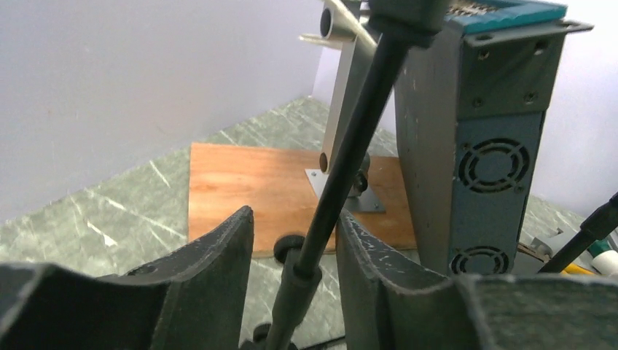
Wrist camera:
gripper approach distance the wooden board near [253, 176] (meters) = 0.21
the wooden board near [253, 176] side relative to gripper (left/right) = left
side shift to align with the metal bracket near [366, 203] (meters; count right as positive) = 0.09
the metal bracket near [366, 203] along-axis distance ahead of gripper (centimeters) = 18
